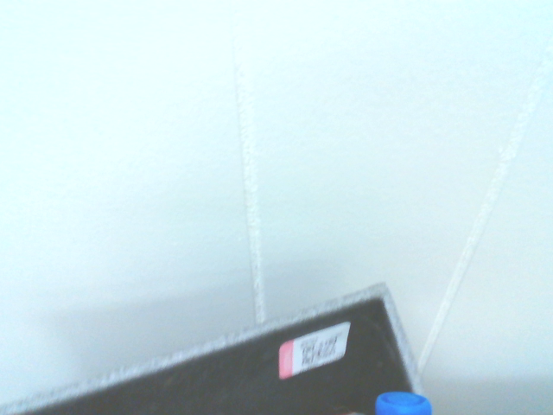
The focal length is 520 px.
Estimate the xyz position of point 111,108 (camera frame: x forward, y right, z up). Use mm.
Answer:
(256, -81, 46)

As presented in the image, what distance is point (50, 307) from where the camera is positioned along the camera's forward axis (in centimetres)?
31.8

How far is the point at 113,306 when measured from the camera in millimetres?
320

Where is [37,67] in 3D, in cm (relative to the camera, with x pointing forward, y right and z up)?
(24.2, -11.0, 6.2)

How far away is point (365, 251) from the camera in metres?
0.31

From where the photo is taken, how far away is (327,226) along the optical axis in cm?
30.4

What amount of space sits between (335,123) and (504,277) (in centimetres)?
14.6

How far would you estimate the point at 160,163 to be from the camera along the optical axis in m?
0.27

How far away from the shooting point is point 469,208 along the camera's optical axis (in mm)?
301

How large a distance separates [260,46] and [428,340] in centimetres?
22.7

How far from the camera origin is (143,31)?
237 millimetres

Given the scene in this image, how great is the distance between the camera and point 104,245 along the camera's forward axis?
30.1 centimetres

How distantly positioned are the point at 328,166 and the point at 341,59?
0.06 metres

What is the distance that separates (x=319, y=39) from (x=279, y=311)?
17.6cm

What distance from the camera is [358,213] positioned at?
11.80 inches

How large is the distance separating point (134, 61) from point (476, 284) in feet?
0.77

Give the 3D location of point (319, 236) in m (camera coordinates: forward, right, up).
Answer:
(0.308, 0.025, -0.020)

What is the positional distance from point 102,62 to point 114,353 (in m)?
0.18
